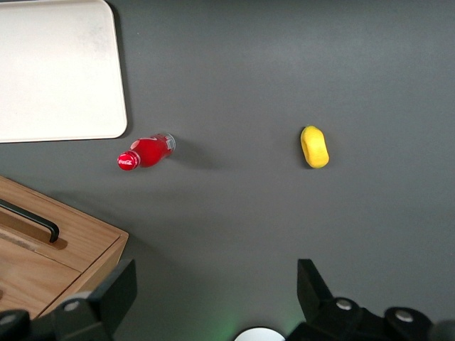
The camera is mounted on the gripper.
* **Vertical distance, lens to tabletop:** 57.4 centimeters
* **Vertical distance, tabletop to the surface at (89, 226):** 4.0 centimeters
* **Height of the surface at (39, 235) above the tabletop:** 11.9 centimeters
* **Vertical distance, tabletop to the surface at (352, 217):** 0.0 centimeters
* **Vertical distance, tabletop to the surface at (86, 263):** 13.7 centimeters
